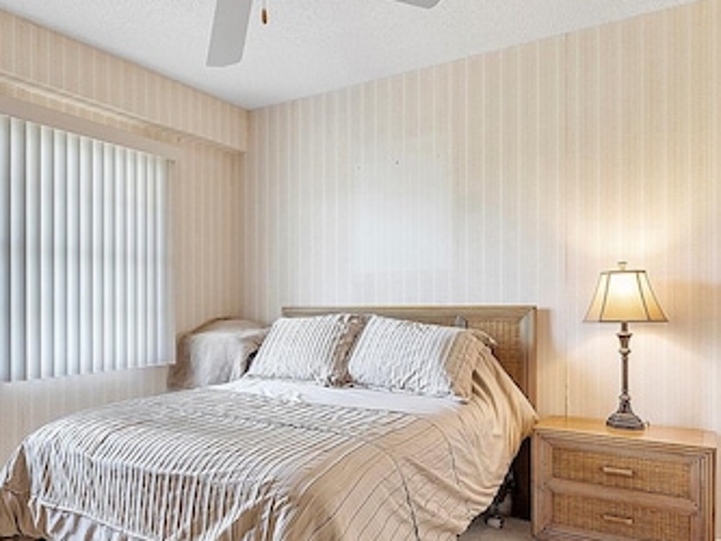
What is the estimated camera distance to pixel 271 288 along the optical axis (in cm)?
439

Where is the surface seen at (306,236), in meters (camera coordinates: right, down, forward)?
(-0.42, -0.23, 4.26)

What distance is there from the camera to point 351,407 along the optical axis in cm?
259

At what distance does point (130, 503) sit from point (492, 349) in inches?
89.2

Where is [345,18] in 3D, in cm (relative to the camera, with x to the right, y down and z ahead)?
(-11, -128, 315)

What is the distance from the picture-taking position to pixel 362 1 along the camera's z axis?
2970 millimetres

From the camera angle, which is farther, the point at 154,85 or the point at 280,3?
the point at 154,85

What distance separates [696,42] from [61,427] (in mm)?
3435

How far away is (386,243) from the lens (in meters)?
3.94

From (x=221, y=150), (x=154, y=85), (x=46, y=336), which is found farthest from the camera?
(x=221, y=150)

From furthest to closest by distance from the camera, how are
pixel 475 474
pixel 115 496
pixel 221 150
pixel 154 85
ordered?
1. pixel 221 150
2. pixel 154 85
3. pixel 475 474
4. pixel 115 496

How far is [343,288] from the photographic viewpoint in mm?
4083

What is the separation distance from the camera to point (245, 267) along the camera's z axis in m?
4.53

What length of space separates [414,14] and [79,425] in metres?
2.53

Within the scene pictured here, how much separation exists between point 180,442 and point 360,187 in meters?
2.52

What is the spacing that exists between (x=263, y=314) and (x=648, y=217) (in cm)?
252

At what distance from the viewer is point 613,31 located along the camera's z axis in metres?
3.42

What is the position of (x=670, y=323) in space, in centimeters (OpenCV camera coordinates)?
(149, 28, 319)

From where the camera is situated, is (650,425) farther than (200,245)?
No

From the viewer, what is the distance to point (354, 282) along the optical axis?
4.05 meters

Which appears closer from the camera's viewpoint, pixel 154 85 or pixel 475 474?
pixel 475 474

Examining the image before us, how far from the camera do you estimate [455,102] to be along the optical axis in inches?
149

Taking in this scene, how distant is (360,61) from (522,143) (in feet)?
3.54
